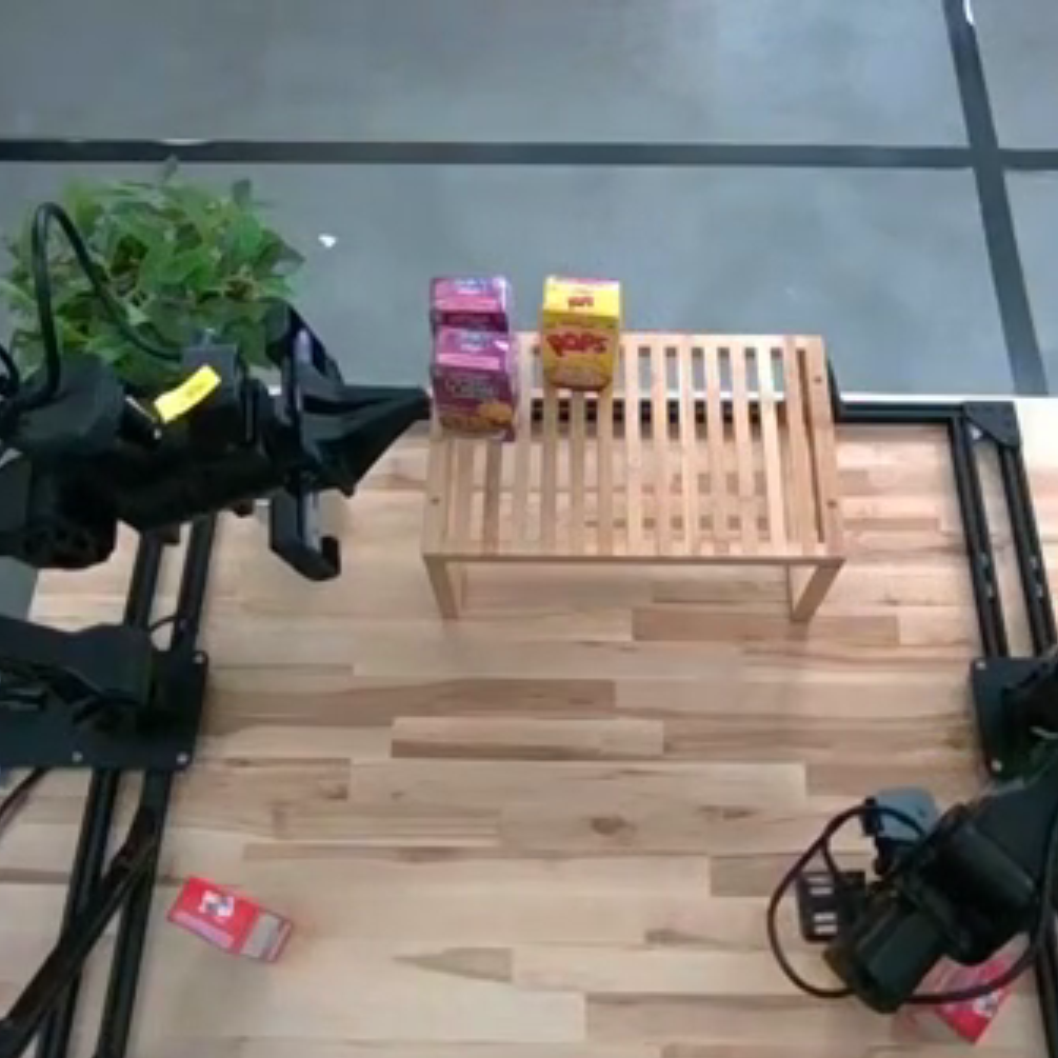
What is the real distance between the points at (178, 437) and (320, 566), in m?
0.130
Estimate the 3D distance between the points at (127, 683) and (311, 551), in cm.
43.4
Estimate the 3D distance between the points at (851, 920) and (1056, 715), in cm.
28.6
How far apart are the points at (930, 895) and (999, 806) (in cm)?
8.0
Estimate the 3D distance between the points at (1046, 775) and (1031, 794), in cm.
1.6
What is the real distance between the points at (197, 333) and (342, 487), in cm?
12.1
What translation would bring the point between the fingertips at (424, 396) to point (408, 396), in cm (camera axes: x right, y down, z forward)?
-0.9, 0.1, -0.5
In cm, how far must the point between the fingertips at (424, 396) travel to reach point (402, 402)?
1.5
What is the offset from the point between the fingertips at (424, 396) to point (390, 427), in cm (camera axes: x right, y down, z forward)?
-2.2, 1.9, 0.2
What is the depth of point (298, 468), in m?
0.598
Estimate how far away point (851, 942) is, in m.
0.684
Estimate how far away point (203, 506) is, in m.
0.627
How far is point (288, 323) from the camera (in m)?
0.631
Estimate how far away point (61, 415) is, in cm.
54.9
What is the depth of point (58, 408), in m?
0.552
